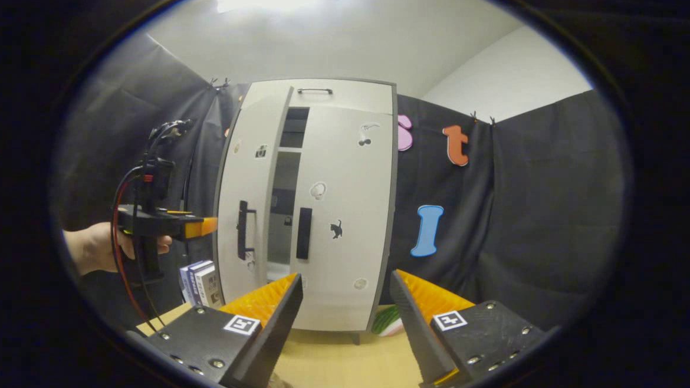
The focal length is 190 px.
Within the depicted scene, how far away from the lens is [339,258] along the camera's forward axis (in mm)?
484

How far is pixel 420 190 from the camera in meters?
0.914

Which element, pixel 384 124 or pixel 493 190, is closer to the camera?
pixel 384 124

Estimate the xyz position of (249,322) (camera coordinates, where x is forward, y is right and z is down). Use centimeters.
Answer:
(6.4, -4.7, 7.3)

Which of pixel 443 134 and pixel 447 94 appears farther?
pixel 447 94

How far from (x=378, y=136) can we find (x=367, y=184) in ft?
0.546

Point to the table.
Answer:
(342, 368)

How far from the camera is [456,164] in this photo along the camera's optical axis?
932mm

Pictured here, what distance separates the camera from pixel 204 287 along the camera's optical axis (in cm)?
35.9

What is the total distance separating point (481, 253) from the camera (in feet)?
2.891

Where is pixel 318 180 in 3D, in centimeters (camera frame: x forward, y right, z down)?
(50.2, -7.2, -4.0)

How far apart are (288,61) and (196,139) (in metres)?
1.644

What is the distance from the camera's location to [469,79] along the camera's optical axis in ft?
4.235

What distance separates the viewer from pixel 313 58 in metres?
1.617

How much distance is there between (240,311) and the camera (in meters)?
0.079

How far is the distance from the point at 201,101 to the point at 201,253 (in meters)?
0.959

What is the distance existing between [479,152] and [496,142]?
21.6 cm

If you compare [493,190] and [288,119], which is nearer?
[288,119]
